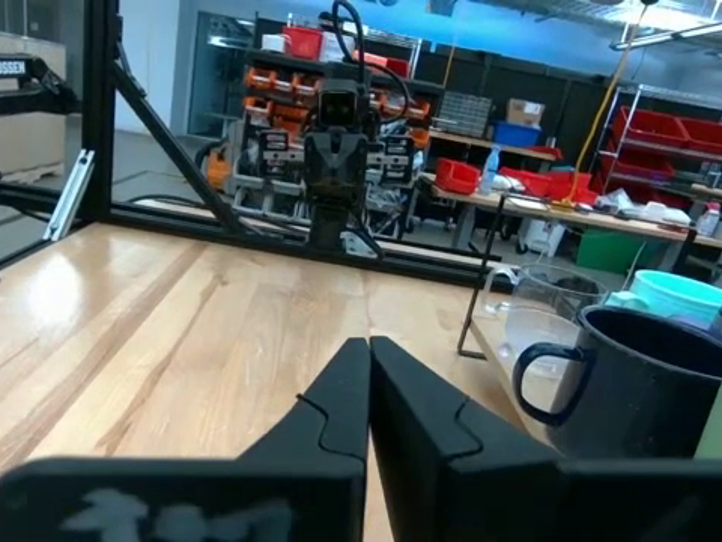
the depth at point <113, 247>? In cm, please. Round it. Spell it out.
Sixty-three centimetres
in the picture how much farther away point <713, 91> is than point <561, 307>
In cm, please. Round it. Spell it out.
Four hundred nineteen centimetres
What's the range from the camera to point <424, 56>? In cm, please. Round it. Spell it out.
Four hundred nineteen centimetres
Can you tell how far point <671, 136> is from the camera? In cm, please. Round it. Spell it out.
Four hundred ten centimetres
